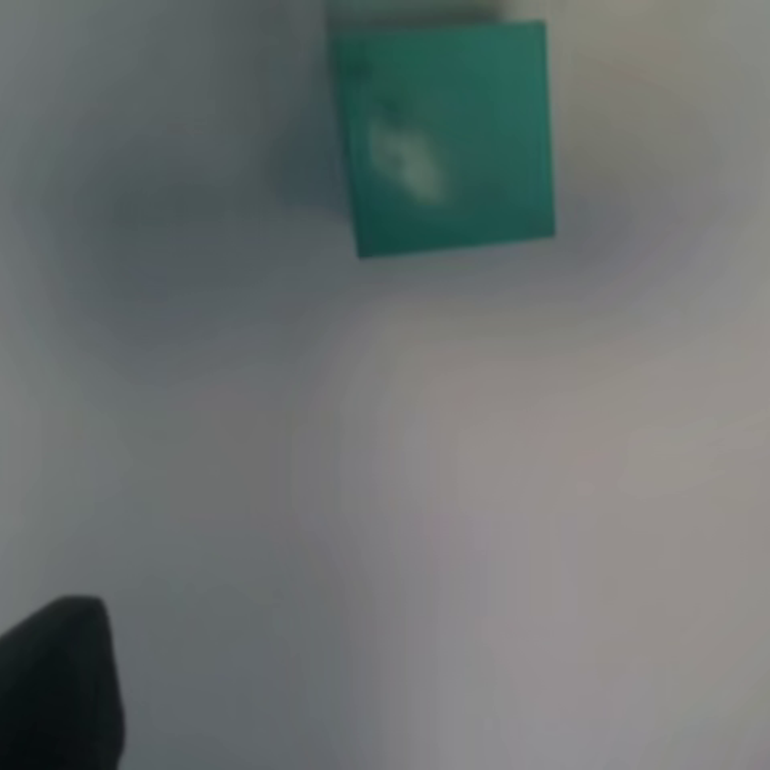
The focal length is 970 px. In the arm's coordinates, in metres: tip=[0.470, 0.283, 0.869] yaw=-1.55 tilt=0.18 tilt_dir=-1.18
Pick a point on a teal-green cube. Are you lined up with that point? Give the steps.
Teal-green cube: at (445, 105)
Going straight down, the gripper lands at: (412, 349)
Offset right in the picture ≈ 0.004 m
Offset up in the picture ≈ 0.060 m
Picture right, in the arm's axes = (cos(yaw), sin(yaw)) = (cos(-1.55), sin(-1.55)) = (0.021, -1.000)
Picture up, in the arm's axes = (-sin(yaw), cos(yaw)) = (1.000, 0.021)
Move = offset right · picture right + offset up · picture up = 0.004 · (0.021, -1.000) + 0.060 · (1.000, 0.021) = (0.060, -0.003) m
Target = tip + move = (0.470, 0.283) + (0.060, -0.003) = (0.530, 0.280) m
Distance to move = √(0.060² + (-0.003)²) = 0.060 m
Lined up (within 0.02 m)? 0.060 ≥ 0.02, so no
